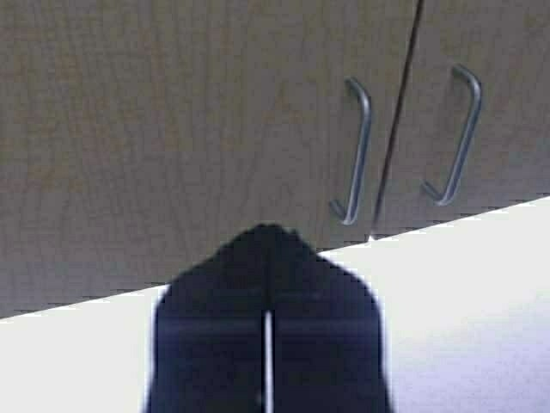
Relative to the camera, point (x=399, y=129) sits at a depth of 0.398 metres.
The straight-line distance between point (x=321, y=244) and point (x=475, y=65) is 0.169 metres.
The picture puts point (x=475, y=65) at a depth of 0.384 metres.
Point (x=321, y=244) lies at roughly 0.445 metres from the camera.
